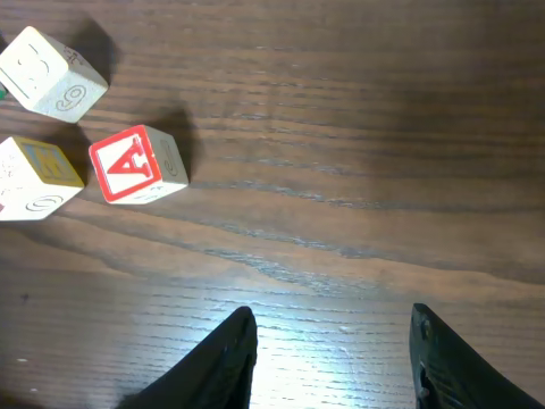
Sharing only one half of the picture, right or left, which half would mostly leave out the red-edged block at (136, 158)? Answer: right
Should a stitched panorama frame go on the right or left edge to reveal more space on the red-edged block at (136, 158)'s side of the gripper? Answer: left
